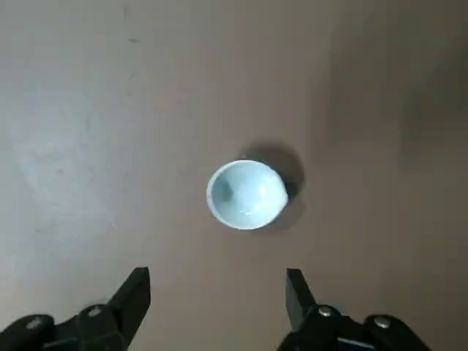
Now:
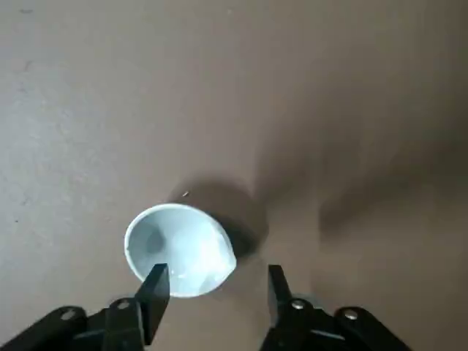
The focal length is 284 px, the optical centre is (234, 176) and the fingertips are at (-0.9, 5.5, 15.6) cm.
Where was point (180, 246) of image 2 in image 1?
[250, 190]
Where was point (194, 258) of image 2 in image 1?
[259, 199]
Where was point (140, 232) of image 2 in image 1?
[221, 182]
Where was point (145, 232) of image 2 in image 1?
[224, 182]
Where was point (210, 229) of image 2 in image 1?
[271, 175]
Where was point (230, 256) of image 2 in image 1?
[284, 196]
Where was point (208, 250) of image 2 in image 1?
[270, 192]
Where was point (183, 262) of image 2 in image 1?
[251, 202]
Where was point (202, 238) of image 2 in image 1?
[265, 183]
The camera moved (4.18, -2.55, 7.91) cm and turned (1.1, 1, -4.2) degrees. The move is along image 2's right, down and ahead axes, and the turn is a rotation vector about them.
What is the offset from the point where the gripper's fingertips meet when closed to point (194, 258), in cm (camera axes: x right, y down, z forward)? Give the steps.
Match in image 1: (259, 199)
Lens distortion: small
With the camera's turn undone = (259, 199) rotated by (-1.1, -1, 4.2) degrees = (252, 206)
Disparity in x = 252 - 194 = 58 px
Pixels from centre = 252 - 234 = 18 px
Depth = (focal length * move right - pixels from centre * move ahead) / disparity = (284 * 4.18 - 18 * 7.91) / 58 = (1187.12 - 142.38) / 58 = 1044.74 / 58 = 18.0 cm
Right of the camera = (x - centre x) * depth / focal length = (194 - 234) * 18.0 / 284 = -2.5 cm
Down from the camera = (y - centre y) * depth / focal length = (258 - 176) * 18.0 / 284 = 5.2 cm
Offset = (right, down, depth) - fingertips = (-2.5, 5.2, 18.0) - (-0.9, 5.5, 15.6) = (-1.6, -0.3, 2.4) cm
Would the fingertips close on that exact spot? no
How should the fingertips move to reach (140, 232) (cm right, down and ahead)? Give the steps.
Match in image 1: (221, 182)
Lens distortion: small
With the camera's turn undone = (221, 182) rotated by (-1.1, -1, 4.2) degrees = (215, 186)
Disparity in x = 215 - 140 = 75 px
Pixels from centre = 215 - 234 = -19 px
Depth = (focal length * move right - pixels from centre * move ahead) / disparity = (284 * 4.18 - (-19) * 7.91) / 75 = (1187.12 - (-150.29)) / 75 = 1337.41 / 75 = 17.8 cm
Right of the camera = (x - centre x) * depth / focal length = (140 - 234) * 17.8 / 284 = -5.9 cm
Down from the camera = (y - centre y) * depth / focal length = (232 - 176) * 17.8 / 284 = 3.5 cm
Offset = (right, down, depth) - fingertips = (-5.9, 3.5, 17.8) - (-0.9, 5.5, 15.6) = (-5.0, -2.0, 2.2) cm
Would the fingertips close on that exact spot? no
